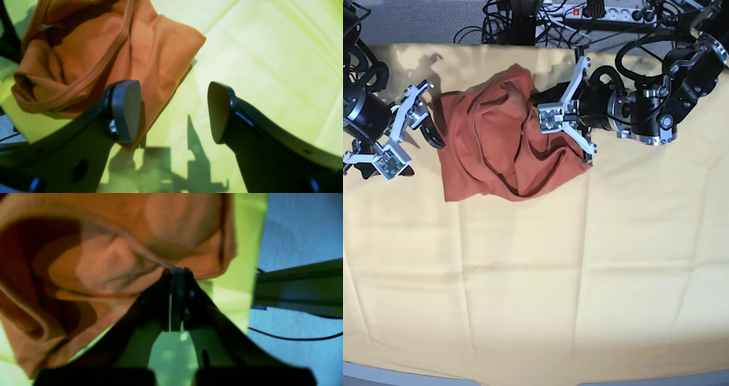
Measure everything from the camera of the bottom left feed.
Question: How far from the camera would you say the dark bar seen at (297, 286) is, in inches? Answer in a sentence.
Answer: From where the picture was taken, the dark bar seen at (297, 286) is about 6.7 inches away.

Question: Less than 10 inches between the lens and the orange fabric seen at (112, 254)? True or false?
Answer: true

Question: How far is point (204, 241) from where the picture was taken, in inches? Answer in a sentence.
Answer: The picture puts point (204, 241) at a depth of 4.8 inches.

Question: the depth at point (331, 324), in inches? Answer in a sentence.
Answer: The estimated depth of point (331, 324) from the camera is 38.1 inches.

Question: Which one is closer to the lens, point (300, 362) or point (62, 286), in this image? Answer in a sentence.
Answer: When point (300, 362) and point (62, 286) are compared by distance to the camera, the closer is point (62, 286).

Question: Point (266, 252) and point (169, 334): which is further from the camera? Answer in a sentence.
Answer: Between point (266, 252) and point (169, 334), the more distant from the lens is point (266, 252).

Question: What is the true 3D distance from the dark bar seen at (297, 286) to the orange fabric seen at (112, 254), in inches? Answer in a sentence.
Answer: The vector from the dark bar seen at (297, 286) to the orange fabric seen at (112, 254) has a length of 8.0 inches.

Question: At what distance from the camera does point (272, 257) appear, in inches? Answer in a sentence.
Answer: The distance from the camera to point (272, 257) is 32.9 inches.

